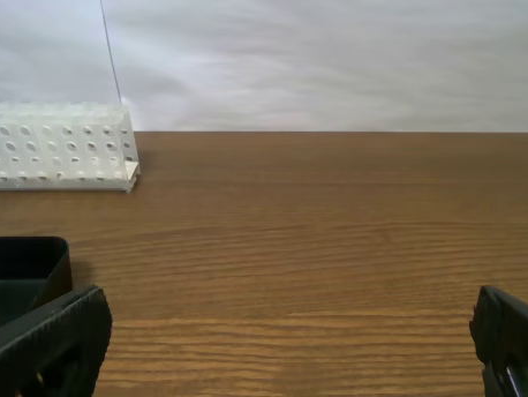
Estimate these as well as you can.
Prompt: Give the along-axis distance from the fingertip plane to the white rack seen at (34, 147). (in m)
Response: 0.296 m from the fingertips.

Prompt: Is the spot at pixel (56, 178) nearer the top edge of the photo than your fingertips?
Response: Yes.

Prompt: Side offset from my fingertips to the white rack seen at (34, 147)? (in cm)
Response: Just about 31.3 cm to the left.

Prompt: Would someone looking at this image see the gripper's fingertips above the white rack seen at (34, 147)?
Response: No.

